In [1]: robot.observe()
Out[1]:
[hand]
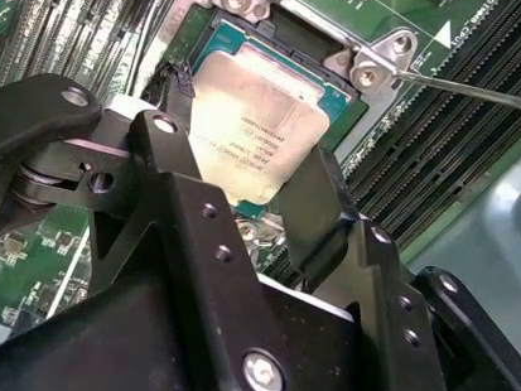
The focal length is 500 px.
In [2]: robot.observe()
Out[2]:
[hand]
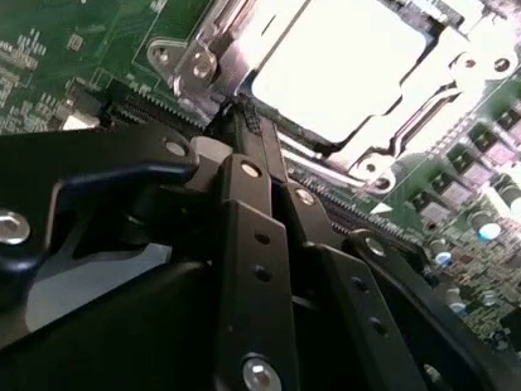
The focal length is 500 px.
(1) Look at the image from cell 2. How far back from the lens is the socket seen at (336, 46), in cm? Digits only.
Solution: 15.2
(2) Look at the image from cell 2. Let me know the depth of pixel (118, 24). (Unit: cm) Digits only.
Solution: 15.1
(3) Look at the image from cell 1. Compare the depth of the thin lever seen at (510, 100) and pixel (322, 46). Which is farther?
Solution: pixel (322, 46)
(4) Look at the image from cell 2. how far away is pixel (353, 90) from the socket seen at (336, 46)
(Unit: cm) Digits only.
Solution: 1.6
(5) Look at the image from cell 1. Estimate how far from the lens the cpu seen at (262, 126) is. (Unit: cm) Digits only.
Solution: 15.4
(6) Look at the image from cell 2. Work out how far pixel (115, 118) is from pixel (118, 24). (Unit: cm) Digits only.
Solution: 3.0
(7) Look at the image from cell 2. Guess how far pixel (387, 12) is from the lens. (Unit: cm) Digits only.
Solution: 14.7
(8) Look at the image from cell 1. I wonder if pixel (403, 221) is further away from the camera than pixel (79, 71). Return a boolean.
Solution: True
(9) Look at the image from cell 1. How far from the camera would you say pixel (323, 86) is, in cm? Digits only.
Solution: 15.5
